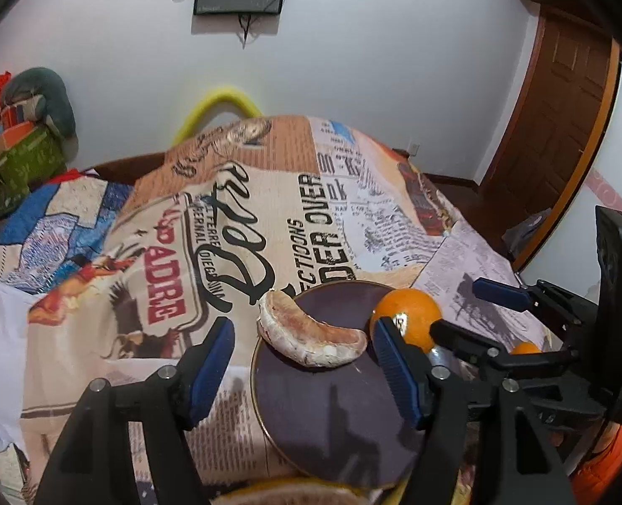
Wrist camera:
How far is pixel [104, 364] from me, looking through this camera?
About 166 millimetres
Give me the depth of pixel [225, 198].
About 336 millimetres
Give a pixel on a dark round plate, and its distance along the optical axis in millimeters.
[326, 425], 165 millimetres
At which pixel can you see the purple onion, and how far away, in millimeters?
I can't see the purple onion here.
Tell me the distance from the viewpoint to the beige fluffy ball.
This photo doesn't show any beige fluffy ball.
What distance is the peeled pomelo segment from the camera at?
About 197 millimetres
